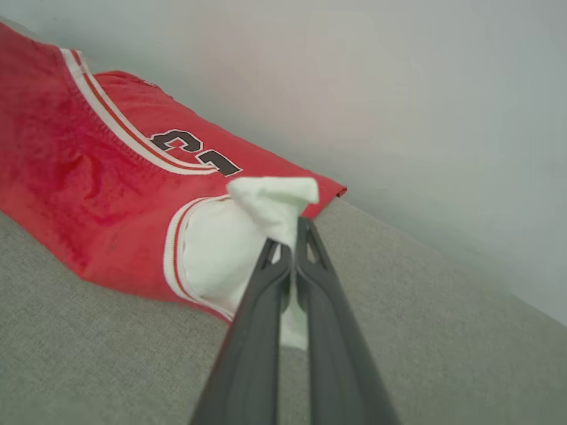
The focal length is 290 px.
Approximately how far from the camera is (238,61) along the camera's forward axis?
1.388 feet

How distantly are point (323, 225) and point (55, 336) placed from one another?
0.231 m

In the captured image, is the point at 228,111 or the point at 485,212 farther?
the point at 228,111

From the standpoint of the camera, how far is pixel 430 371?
22.8 centimetres

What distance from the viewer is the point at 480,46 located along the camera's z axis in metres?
0.284

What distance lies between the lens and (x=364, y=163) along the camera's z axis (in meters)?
0.443

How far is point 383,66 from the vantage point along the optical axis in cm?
34.1

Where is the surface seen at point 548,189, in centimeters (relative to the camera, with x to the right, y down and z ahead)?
(33.4, -2.9, 34.5)

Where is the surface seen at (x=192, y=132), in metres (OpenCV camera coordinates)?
(-0.107, -0.094, 0.336)

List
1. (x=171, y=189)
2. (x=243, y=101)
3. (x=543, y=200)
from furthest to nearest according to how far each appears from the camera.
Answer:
(x=243, y=101), (x=543, y=200), (x=171, y=189)

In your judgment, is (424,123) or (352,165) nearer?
(424,123)

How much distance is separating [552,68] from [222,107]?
0.439m

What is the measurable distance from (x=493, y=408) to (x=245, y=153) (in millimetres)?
331

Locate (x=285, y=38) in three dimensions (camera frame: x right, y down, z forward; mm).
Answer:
(2, -228, 370)

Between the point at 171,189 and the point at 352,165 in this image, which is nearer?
the point at 171,189

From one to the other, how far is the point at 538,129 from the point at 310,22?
293mm

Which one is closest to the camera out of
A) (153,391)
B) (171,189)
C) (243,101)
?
(153,391)

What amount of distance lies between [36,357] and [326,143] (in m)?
0.405

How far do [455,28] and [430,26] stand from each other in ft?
0.080

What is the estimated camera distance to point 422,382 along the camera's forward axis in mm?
221

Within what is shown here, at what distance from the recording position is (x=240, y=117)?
49.2cm

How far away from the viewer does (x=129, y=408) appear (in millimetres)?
173

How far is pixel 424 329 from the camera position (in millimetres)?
250
